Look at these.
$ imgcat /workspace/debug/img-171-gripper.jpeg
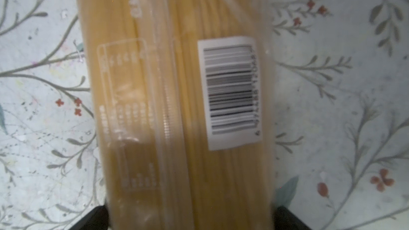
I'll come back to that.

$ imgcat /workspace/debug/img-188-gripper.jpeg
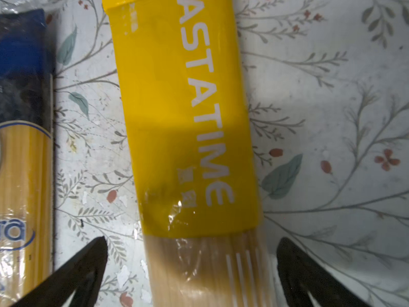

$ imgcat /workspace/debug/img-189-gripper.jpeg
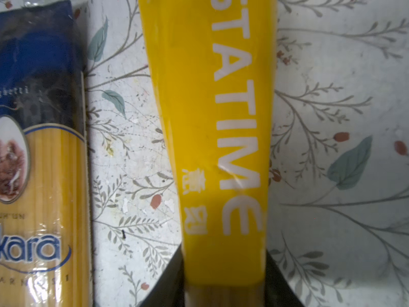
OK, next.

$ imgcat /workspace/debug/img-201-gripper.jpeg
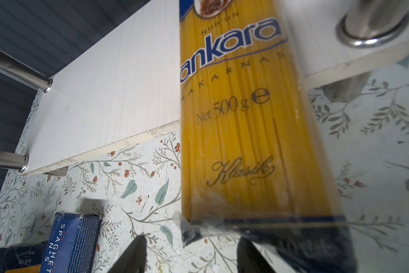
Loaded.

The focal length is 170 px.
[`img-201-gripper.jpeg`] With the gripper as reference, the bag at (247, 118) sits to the right.
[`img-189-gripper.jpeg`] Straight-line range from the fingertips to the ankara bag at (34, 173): 0.133 metres.
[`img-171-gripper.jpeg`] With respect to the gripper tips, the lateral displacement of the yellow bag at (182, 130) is 0.002 metres to the left.
